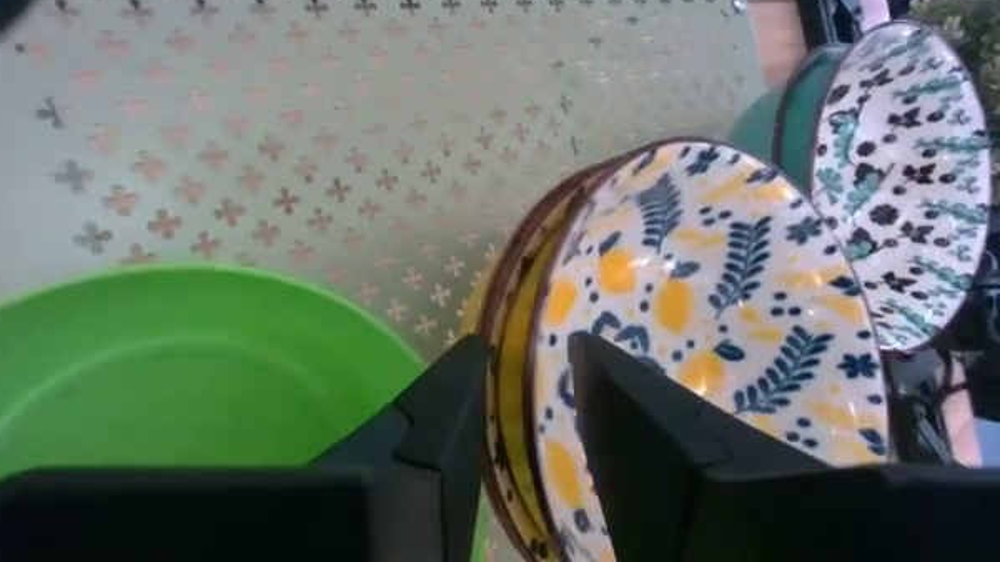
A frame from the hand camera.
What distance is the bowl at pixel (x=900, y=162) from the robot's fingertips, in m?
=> 0.237 meters
